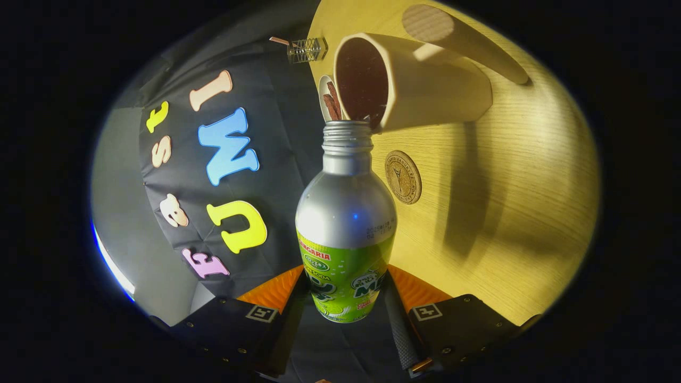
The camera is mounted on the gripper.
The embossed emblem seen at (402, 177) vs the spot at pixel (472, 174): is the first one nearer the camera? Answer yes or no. no
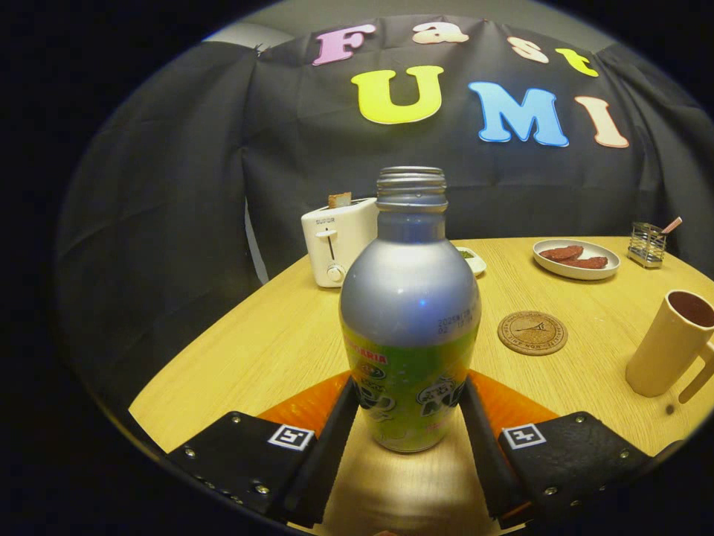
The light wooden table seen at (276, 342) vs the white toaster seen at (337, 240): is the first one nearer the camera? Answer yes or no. yes
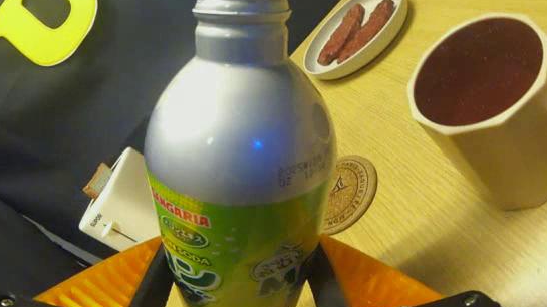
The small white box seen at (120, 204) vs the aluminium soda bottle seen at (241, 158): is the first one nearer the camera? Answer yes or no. no
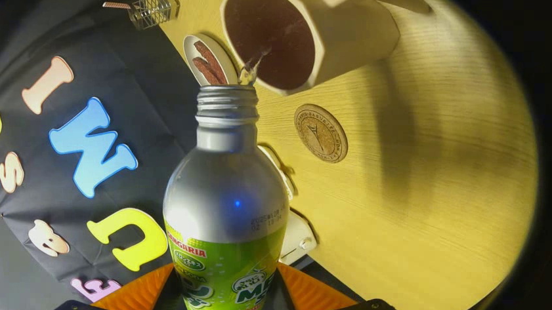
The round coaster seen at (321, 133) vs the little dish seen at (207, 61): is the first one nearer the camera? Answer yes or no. yes
